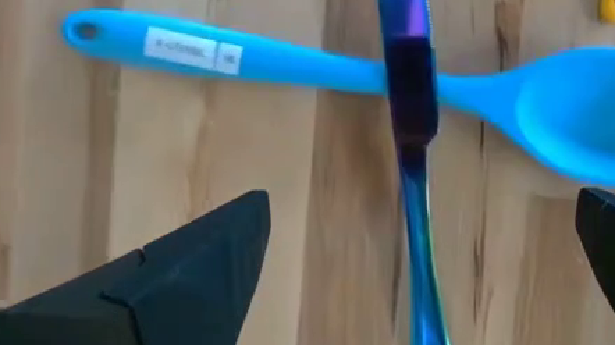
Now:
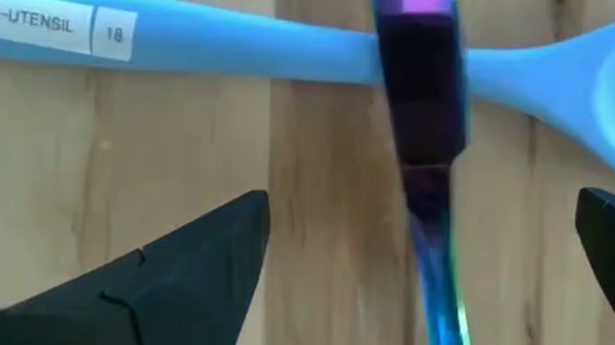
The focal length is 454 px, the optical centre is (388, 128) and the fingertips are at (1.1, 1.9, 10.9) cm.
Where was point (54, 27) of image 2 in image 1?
[194, 53]
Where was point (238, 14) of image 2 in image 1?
[302, 48]
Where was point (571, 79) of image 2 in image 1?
[507, 97]
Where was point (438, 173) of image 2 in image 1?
[420, 149]
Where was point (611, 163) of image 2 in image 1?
[529, 152]
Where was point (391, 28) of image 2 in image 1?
[392, 45]
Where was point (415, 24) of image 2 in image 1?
[406, 42]
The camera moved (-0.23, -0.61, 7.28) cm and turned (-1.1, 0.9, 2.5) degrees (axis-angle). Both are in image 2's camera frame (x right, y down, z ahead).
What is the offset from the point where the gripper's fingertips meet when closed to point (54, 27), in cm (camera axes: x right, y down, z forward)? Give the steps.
Match in image 1: (194, 53)
Lens distortion: small
With the camera's turn undone = (194, 53) rotated by (1.1, -0.9, -2.5) degrees = (182, 52)
Disparity in x = 182 − 54 = 128 px
Pixels from centre = 182 − 388 = -206 px
Depth = (focal length × move right − pixels from centre × move ahead) / disparity = (454 × (-0.23) − (-206) × 7.28) / 128 = (-104.42 − (-1499.68)) / 128 = 1395.26 / 128 = 10.9 cm
Right of the camera = (x − centre x) × depth / focal length = (54 − 388) × 10.9 / 454 = -8.0 cm
Down from the camera = (y − centre y) × depth / focal length = (27 − 128) × 10.9 / 454 = -2.4 cm
Offset = (right, down, depth) − fingertips = (-8.0, -2.4, 10.9) − (1.1, 1.9, 10.9) = (-9.1, -4.3, 0.0) cm
Between the fingers? no
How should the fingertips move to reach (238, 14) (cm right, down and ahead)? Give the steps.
Match in image 1: (302, 48)
Lens distortion: small
With the camera's turn undone = (302, 48) rotated by (1.1, -0.9, -2.5) degrees = (291, 43)
Disparity in x = 291 − 238 = 53 px
Pixels from centre = 291 − 388 = -97 px
Depth = (focal length × move right − pixels from centre × move ahead) / disparity = (454 × (-0.23) − (-97) × 7.28) / 53 = (-104.42 − (-706.16)) / 53 = 601.74 / 53 = 11.4 cm
Right of the camera = (x − centre x) × depth / focal length = (238 − 388) × 11.4 / 454 = -3.8 cm
Down from the camera = (y − centre y) × depth / focal length = (14 − 128) × 11.4 / 454 = -2.9 cm
Offset = (right, down, depth) − fingertips = (-3.8, -2.9, 11.4) − (1.1, 1.9, 10.9) = (-4.9, -4.8, 0.5) cm
Between the fingers? no
